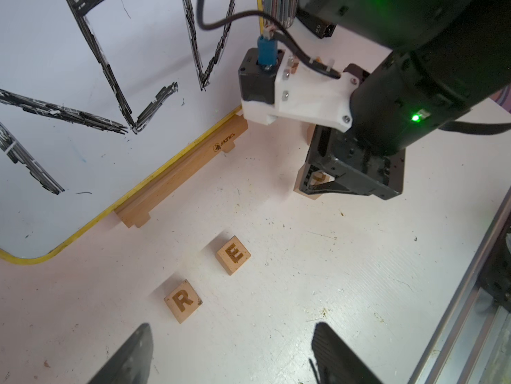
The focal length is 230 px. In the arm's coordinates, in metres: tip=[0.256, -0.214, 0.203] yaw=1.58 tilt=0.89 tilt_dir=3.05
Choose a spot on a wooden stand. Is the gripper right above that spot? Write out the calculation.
Wooden stand: at (133, 210)
Going straight down, the gripper lands at: (211, 323)
Offset right in the image ≈ -0.090 m
Offset up in the image ≈ 0.104 m
Image right, in the arm's axes = (cos(yaw), sin(yaw)) = (cos(1.58), sin(1.58)) = (-0.009, 1.000)
Image up, in the arm's axes = (-sin(yaw), cos(yaw)) = (-1.000, -0.009)
Move = offset right × image right + offset up × image up = -0.090 × (-0.009, 1.000) + 0.104 × (-1.000, -0.009) = (-0.103, -0.091) m
Target = tip + move = (0.256, -0.214) + (-0.103, -0.091) = (0.153, -0.305) m
Distance to move = √((-0.103)² + (-0.091)²) = 0.137 m
Lined up (within 0.02 m)? 0.137 ≥ 0.02, so no
